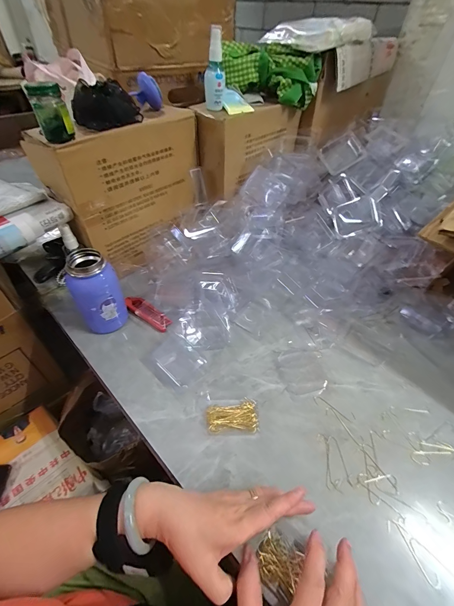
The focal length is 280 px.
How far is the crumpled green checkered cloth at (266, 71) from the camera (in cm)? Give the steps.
Opposite edges: (222, 61), (317, 83)
Actual size ≈ 21.1 cm
Size in pixels = √((317 − 222)² + (83 − 61)²) = 98 px
Distance = focal length × actual size / size in pixels = 280 × 21.1 / 98 = 60.3 cm
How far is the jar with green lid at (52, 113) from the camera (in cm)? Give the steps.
Opposite edges: (38, 81), (64, 143)
Actual size ≈ 9.2 cm
Size in pixels = √((64 − 38)² + (143 − 81)²) = 67 px
Distance = focal length × actual size / size in pixels = 280 × 9.2 / 67 = 38.4 cm
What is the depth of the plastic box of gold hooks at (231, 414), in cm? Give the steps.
Opposite edges: (205, 416), (258, 416)
Actual size ≈ 7.5 cm
Size in pixels = 258 − 205 = 53 px
Distance = focal length × actual size / size in pixels = 280 × 7.5 / 53 = 39.6 cm
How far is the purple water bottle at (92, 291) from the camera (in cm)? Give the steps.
Opposite edges: (75, 249), (116, 330)
Actual size ≈ 15.2 cm
Size in pixels = √((116 − 75)² + (330 − 249)²) = 91 px
Distance = focal length × actual size / size in pixels = 280 × 15.2 / 91 = 46.8 cm
